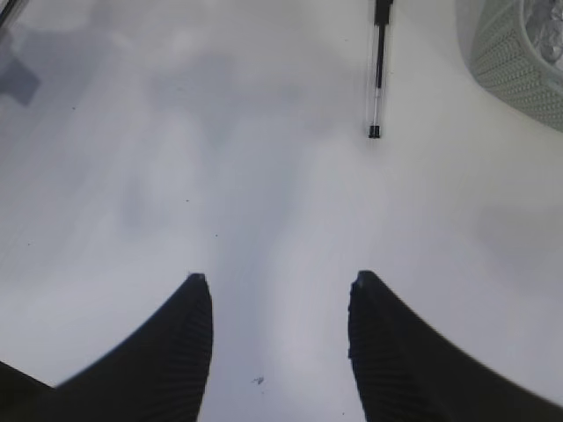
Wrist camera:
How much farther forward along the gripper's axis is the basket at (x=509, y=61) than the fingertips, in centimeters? 16 centimeters
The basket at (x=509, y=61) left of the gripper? no
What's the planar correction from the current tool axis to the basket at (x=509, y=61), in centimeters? right by 14 centimeters; up by 4 centimeters
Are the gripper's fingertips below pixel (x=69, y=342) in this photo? no
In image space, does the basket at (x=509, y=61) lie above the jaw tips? yes
